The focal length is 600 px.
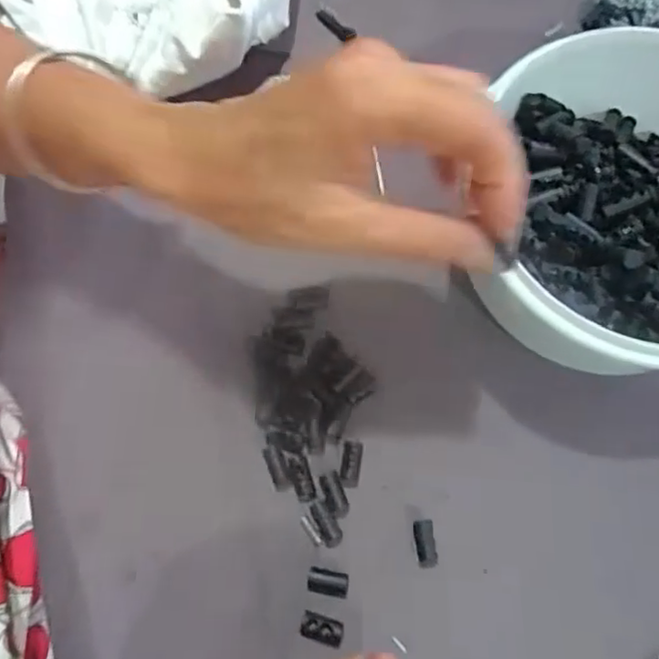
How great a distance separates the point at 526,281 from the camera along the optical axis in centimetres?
24.3

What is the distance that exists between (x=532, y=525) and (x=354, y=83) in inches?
8.84

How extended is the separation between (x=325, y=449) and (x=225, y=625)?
0.297 feet

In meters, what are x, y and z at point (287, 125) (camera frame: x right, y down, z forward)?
(-0.013, -0.063, 0.186)

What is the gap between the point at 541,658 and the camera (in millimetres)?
275

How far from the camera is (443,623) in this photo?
28.5 cm

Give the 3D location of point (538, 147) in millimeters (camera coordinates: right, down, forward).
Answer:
(103, -89, 291)

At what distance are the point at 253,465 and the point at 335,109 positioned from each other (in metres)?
0.188

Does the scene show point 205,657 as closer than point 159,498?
Yes

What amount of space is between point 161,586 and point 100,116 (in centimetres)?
20.8

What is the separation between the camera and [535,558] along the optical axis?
29.0cm

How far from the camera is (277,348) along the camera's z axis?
12.33 inches

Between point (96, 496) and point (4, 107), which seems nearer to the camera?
point (4, 107)

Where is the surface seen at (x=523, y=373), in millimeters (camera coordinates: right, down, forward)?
(100, 23, 306)

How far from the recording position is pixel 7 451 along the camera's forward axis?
0.339 m

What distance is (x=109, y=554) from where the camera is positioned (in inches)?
11.55

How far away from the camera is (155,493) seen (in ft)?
0.997

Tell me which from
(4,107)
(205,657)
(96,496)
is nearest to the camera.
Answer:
(4,107)

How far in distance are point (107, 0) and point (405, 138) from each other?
0.847 feet

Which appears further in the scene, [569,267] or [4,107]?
[569,267]

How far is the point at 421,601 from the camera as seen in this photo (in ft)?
0.946

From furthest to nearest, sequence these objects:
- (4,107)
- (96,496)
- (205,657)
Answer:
(96,496) → (205,657) → (4,107)

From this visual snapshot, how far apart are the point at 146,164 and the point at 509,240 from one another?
0.426 ft
